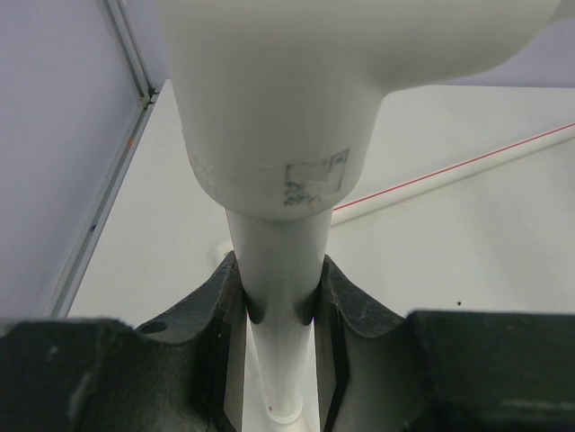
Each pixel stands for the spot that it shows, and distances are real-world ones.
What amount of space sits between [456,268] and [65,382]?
0.472 meters

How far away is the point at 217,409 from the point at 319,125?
6.3cm

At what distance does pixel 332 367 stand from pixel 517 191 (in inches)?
21.40

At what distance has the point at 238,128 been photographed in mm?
61

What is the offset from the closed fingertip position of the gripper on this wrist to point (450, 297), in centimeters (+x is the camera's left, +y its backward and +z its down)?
(-19.7, -26.9, 7.6)

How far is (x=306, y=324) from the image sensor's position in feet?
0.453

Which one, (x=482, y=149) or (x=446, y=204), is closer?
(x=446, y=204)

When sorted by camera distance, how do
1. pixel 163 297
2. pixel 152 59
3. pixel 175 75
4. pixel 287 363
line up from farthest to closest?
1. pixel 152 59
2. pixel 163 297
3. pixel 287 363
4. pixel 175 75

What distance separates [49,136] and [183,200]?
0.620ft

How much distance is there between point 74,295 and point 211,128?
458 mm

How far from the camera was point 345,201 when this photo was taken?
50.5 cm

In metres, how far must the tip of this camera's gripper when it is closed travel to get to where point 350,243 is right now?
0.326

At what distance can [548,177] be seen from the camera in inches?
20.65

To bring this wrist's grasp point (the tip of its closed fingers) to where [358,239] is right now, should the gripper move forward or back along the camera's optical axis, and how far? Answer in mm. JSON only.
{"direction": "forward", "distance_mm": 318}

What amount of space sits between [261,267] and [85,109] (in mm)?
553

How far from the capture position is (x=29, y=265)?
1.424 ft

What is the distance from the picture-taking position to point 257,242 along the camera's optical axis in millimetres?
91

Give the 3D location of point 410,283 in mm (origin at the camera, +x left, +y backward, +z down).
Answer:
(-148, -429, 80)

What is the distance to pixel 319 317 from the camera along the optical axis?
109mm

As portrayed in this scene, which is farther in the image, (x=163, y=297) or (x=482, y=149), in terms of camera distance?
(x=482, y=149)

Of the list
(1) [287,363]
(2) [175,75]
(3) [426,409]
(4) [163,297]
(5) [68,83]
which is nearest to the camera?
(3) [426,409]

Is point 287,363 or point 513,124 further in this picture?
point 513,124

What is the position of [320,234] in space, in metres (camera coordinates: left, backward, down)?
(-0.008, -0.093, 0.004)

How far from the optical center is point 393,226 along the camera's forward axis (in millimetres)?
478

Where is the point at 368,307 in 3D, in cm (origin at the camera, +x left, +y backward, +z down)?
(-2.0, -8.7, 2.2)

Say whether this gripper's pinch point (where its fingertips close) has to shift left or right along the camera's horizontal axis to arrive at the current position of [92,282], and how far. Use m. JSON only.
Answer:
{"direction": "left", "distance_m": 0.240}

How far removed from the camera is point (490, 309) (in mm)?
408
